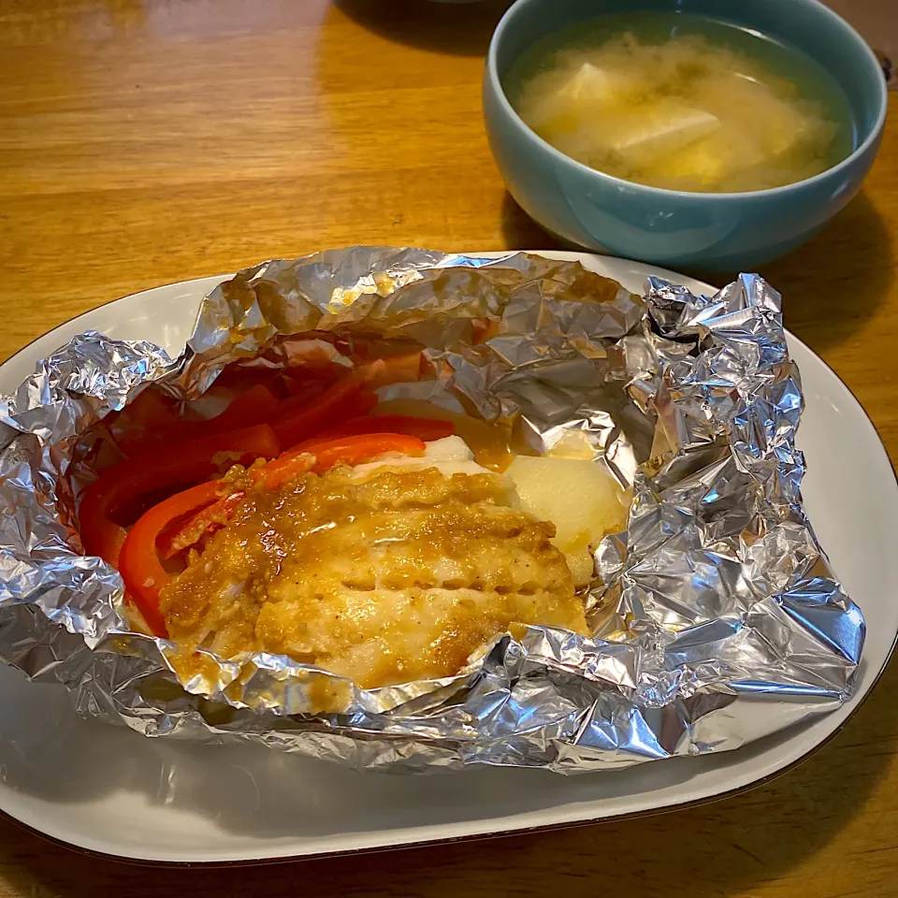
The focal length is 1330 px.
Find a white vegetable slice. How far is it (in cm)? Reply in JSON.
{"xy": [571, 504], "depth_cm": 37.8}
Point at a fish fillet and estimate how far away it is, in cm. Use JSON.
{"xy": [374, 569], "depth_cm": 33.8}
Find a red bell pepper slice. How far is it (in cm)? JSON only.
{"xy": [223, 509], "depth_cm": 35.9}
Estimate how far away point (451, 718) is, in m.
0.31
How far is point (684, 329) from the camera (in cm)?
37.6
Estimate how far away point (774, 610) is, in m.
0.33
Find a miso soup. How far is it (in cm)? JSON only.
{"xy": [683, 102], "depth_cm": 44.2}
